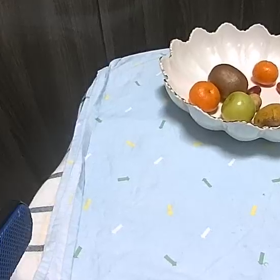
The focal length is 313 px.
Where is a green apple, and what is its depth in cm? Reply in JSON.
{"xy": [238, 106], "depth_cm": 41.2}
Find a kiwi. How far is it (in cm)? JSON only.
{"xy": [227, 80], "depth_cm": 45.5}
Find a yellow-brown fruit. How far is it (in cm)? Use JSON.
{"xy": [272, 115], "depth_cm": 38.3}
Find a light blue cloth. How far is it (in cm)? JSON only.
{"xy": [213, 250], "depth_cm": 29.8}
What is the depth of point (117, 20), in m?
0.66
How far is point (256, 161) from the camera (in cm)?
39.4
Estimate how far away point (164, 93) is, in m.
0.51
